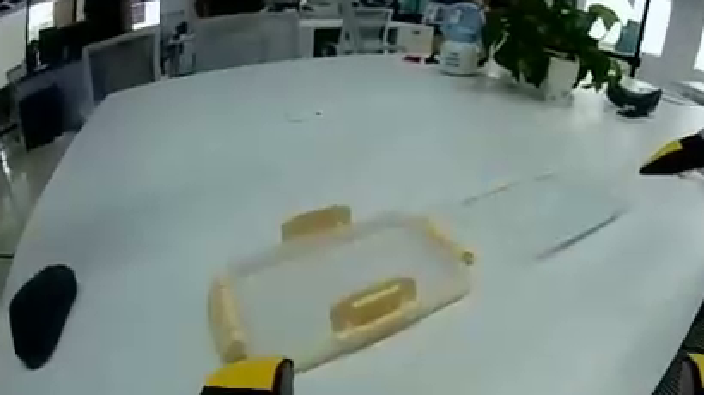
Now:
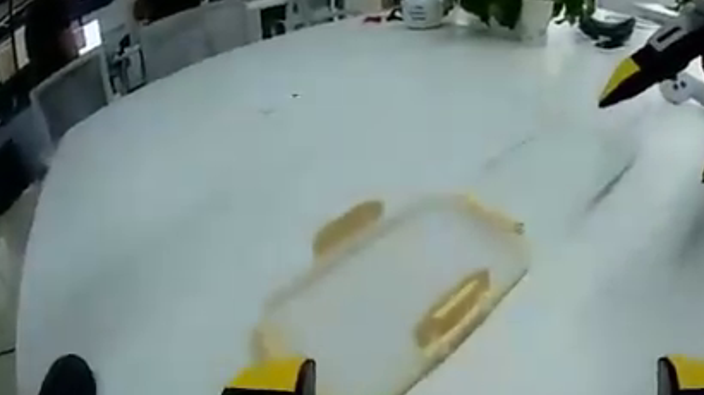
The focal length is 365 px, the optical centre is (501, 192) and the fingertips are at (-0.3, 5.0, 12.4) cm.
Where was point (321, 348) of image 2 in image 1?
[262, 316]
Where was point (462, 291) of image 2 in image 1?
[385, 290]
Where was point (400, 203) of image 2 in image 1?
[368, 214]
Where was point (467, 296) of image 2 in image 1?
[388, 296]
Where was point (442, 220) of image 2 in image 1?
[401, 236]
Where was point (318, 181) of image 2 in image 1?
[310, 185]
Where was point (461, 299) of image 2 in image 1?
[381, 297]
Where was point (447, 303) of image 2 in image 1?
[366, 296]
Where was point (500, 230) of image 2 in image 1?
[450, 256]
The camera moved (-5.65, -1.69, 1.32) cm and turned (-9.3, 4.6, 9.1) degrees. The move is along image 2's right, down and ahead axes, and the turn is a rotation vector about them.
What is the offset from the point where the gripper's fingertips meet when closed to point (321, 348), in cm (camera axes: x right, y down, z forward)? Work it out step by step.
In image 1: (262, 316)
Lens distortion: too large to triangulate
Estimated depth ≈ 17.9 cm
Right of the camera ≈ -10.4 cm
Down from the camera ≈ 9.0 cm
From the fingertips = (right, down, depth) - fingertips = (-10.4, 9.0, 17.9) - (-0.3, 5.0, 12.4) = (-10.1, 4.0, 5.5) cm
Would closing now pinch that exact spot? no
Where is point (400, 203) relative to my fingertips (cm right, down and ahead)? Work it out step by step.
In image 1: (368, 214)
Lens distortion: small
With the camera's turn undone = (368, 214) rotated by (9.3, -4.6, -9.1) degrees = (335, 178)
Shift in x = 335 - 400 = -65 px
Pixels from centre = 335 - 501 = -166 px
Depth = (focal length · move right - pixels from centre · move ahead) / shift = (365 · (-5.65) - (-166) · 1.32) / (-65) = (-2062.25 - (-219.12)) / (-65) = -1843.13 / (-65) = 28.4 cm
Right of the camera ≈ -8.0 cm
Down from the camera ≈ 0.8 cm
From the fingertips = (right, down, depth) - fingertips = (-8.0, 0.8, 28.4) - (-0.3, 5.0, 12.4) = (-7.7, -4.2, 16.0) cm
Would closing now pinch that exact spot? no
